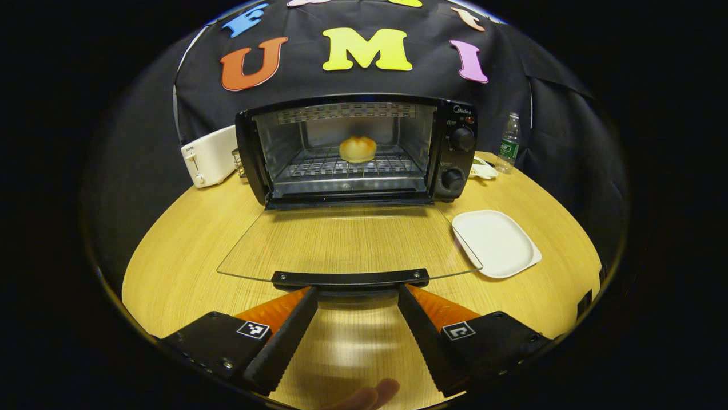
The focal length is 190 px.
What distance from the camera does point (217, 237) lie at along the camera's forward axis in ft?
0.724

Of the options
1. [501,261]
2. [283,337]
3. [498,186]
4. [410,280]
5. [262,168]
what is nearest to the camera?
[283,337]

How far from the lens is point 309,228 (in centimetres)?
24.4

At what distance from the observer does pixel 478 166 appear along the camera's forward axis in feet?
1.250

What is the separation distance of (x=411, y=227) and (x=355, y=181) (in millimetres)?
111

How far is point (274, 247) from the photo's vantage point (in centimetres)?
21.3

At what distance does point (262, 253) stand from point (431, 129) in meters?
0.282

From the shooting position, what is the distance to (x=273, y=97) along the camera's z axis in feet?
1.565

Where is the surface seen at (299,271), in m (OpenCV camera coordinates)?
(-0.071, 0.084, 0.183)

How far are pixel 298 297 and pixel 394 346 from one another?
9.7 centimetres

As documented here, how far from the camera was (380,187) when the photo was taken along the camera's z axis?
0.883 ft

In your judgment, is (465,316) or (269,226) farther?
(269,226)

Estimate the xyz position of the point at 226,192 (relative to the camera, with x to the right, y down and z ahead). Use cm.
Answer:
(-32.7, -3.6, 34.3)

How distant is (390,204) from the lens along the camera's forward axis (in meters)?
0.285

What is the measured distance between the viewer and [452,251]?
0.657 ft

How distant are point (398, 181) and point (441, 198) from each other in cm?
7.2

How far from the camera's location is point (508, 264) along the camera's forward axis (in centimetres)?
16.6

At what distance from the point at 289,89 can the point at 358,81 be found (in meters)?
0.238

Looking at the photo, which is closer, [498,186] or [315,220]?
[315,220]

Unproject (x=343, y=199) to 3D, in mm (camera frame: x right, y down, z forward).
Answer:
(-29, -9, 260)

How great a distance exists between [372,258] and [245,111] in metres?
0.260

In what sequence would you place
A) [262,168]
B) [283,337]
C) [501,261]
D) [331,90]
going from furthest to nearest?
[331,90]
[262,168]
[501,261]
[283,337]

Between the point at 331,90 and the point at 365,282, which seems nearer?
the point at 365,282
